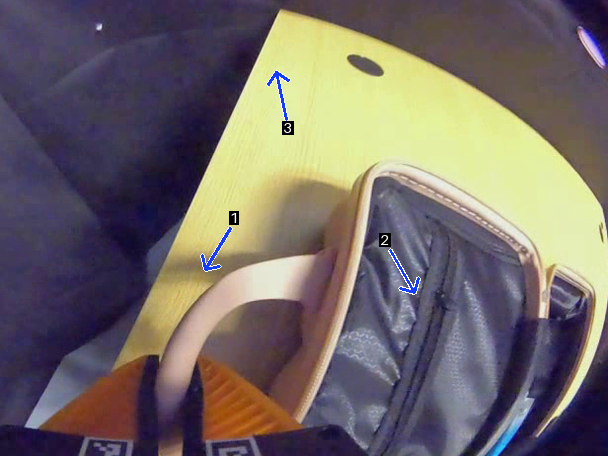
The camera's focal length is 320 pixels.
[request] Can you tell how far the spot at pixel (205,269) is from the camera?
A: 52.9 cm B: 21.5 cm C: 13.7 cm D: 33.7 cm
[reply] B
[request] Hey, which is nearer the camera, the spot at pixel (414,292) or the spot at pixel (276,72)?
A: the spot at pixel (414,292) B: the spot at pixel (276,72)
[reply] A
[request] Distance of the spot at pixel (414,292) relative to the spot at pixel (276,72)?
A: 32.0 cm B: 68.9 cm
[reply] A
